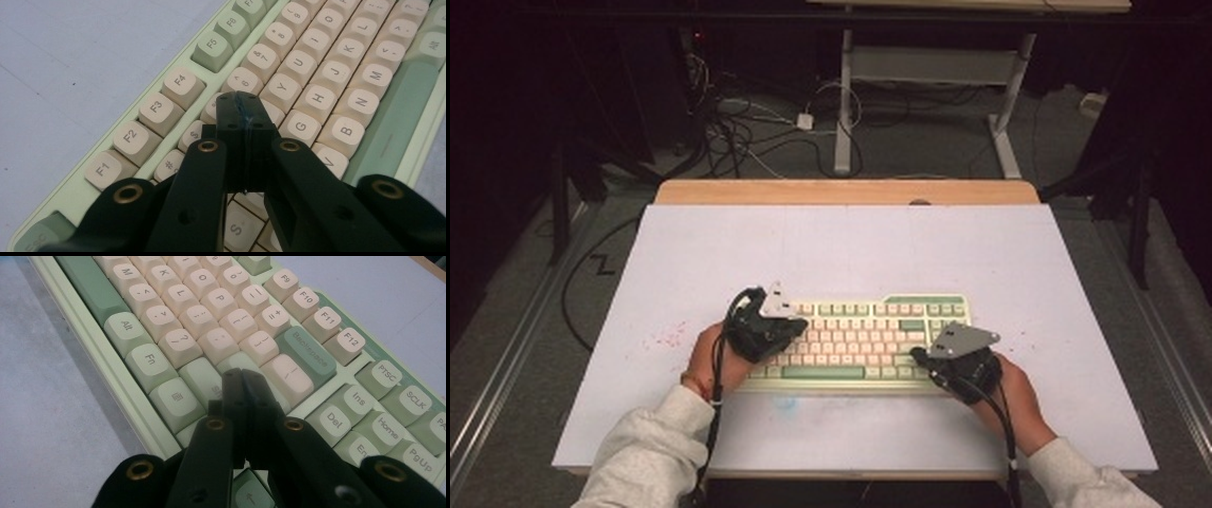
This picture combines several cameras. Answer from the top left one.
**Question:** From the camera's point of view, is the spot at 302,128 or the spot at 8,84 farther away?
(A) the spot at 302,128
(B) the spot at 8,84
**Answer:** (B) the spot at 8,84

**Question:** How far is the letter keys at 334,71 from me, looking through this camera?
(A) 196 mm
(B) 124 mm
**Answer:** (B) 124 mm

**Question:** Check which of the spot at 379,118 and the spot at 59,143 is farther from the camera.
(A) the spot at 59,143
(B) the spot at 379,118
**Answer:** (A) the spot at 59,143

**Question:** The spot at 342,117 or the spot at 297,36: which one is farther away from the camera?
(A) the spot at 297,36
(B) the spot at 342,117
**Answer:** (A) the spot at 297,36

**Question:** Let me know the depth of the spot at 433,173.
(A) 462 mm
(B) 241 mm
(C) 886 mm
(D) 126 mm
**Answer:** (D) 126 mm

